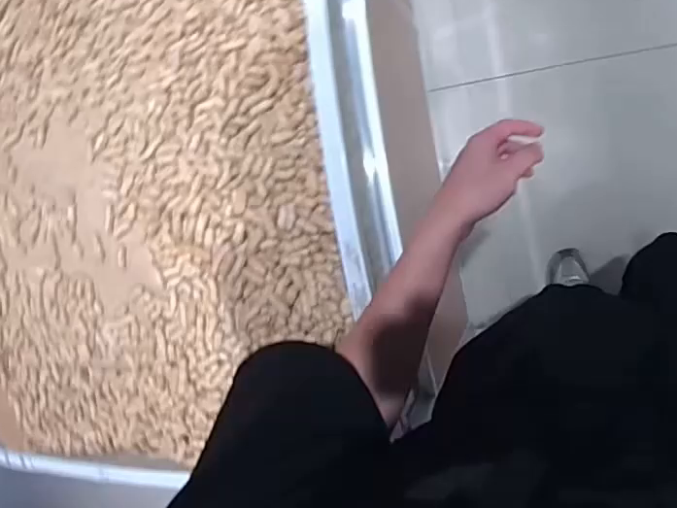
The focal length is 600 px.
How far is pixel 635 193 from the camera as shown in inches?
54.00

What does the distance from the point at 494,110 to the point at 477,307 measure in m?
0.50

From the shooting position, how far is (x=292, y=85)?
71.4 cm

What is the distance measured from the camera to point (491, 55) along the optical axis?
1410 mm

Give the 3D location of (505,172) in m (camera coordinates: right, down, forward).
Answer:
(0.147, -0.072, 0.506)

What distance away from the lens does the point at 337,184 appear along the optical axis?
0.67 meters

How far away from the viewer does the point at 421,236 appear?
1.646 ft

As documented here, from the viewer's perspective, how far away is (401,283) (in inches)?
19.30

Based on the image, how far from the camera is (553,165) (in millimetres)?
1419

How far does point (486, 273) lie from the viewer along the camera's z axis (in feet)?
4.79

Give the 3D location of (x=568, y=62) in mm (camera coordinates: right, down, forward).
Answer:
(569, -481, 1353)

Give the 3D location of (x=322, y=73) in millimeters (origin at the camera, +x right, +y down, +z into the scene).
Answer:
(-24, -204, 666)

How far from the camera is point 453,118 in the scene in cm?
141.3
